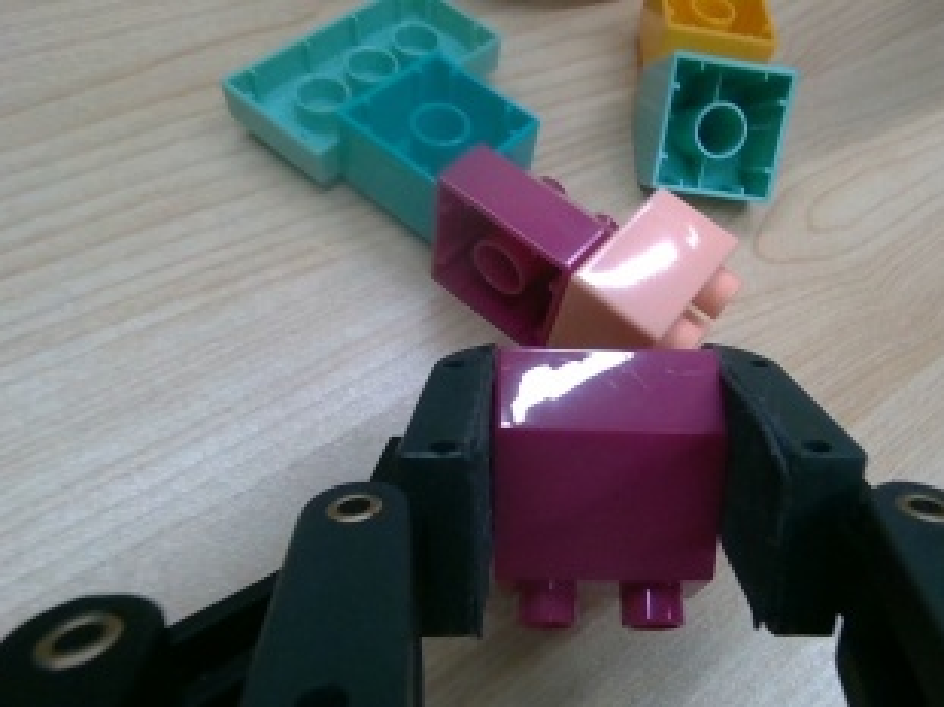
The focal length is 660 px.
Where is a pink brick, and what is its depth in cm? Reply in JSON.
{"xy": [641, 280], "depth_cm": 11.9}
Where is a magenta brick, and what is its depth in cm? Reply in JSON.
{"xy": [605, 456], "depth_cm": 8.7}
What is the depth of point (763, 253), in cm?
17.1
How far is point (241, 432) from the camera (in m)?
0.125
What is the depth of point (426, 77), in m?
0.152
